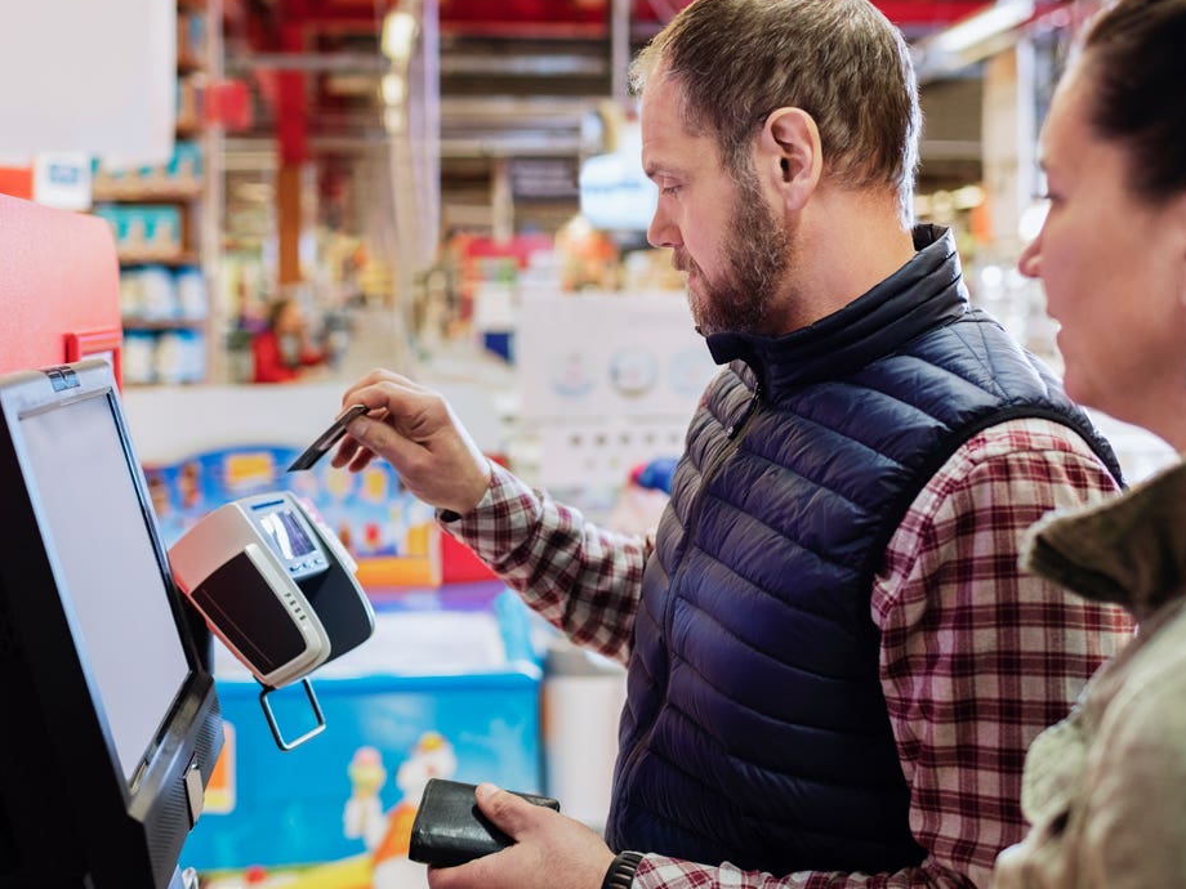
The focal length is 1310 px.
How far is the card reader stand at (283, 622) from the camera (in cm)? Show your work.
Edge pixels: (197, 522), (325, 728)
True span ~ 25.7 cm
Apparent span = sqrt((325 - 197)**2 + (728 - 522)**2) = 243 px
Distance = focal length * true span / apparent span = 1310 * 25.7 / 243 = 138.5 cm
